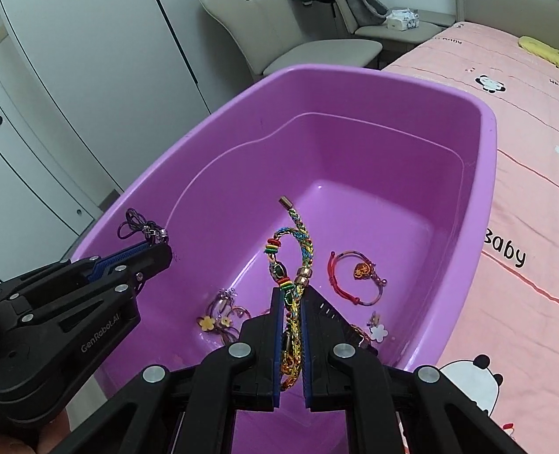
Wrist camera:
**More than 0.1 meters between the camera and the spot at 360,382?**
no

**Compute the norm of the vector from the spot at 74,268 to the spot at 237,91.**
around 1.198 meters

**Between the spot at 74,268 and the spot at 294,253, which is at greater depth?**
the spot at 294,253

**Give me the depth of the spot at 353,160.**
around 0.343 meters

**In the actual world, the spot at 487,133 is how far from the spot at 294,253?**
around 0.254 meters

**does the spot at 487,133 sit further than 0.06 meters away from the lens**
yes

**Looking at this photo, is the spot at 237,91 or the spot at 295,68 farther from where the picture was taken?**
the spot at 237,91

